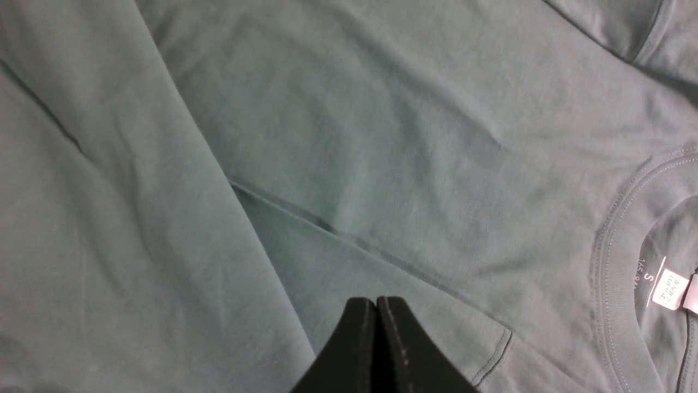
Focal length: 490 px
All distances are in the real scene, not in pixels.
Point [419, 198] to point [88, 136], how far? 16.5 cm
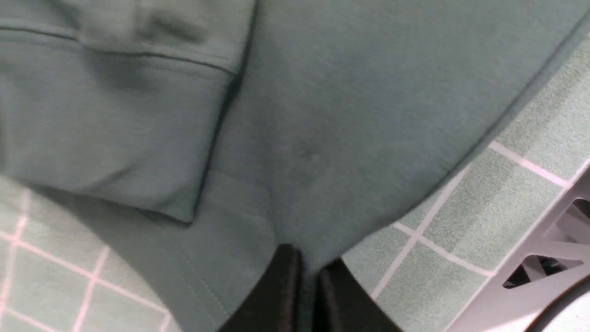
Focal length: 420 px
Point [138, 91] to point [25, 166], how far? 5.9 cm
